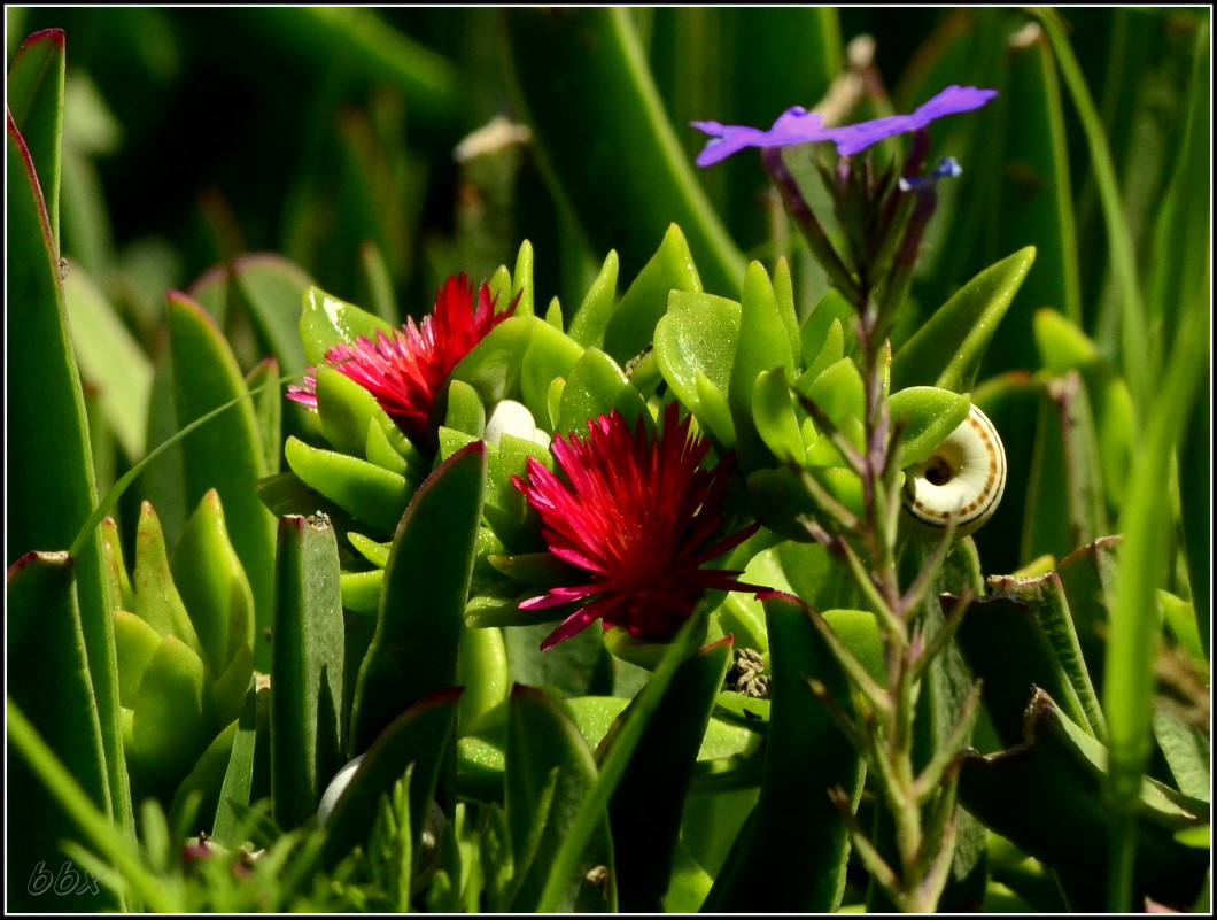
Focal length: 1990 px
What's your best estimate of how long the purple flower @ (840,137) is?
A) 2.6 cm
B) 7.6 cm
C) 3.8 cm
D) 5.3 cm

A

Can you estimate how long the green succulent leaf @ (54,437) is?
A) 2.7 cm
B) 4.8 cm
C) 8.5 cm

C

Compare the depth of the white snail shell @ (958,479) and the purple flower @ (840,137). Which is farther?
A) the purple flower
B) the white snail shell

B

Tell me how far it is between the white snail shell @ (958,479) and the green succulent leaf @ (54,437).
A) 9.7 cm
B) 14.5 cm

A

